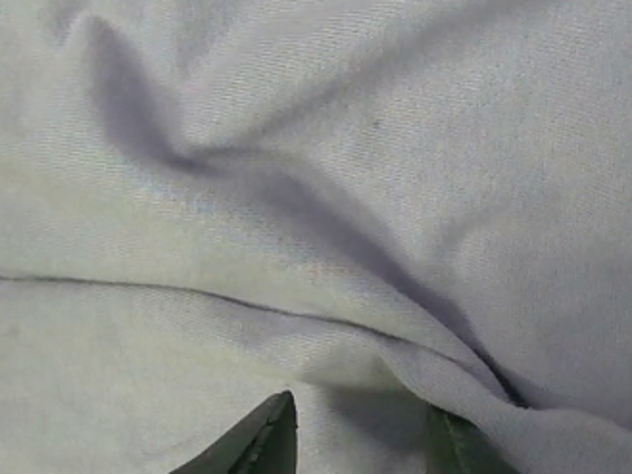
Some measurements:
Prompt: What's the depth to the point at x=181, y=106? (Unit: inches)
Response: 6.4 in from the camera.

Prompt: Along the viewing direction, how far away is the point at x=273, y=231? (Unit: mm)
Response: The depth is 153 mm.

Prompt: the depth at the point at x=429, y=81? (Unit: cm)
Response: Estimated at 13.6 cm.

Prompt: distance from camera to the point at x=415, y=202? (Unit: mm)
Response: The camera is 139 mm from the point at x=415, y=202.

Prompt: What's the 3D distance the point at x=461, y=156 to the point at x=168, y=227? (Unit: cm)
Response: Straight line: 6.6 cm.

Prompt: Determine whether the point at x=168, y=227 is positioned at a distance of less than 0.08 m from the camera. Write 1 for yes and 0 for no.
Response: 0

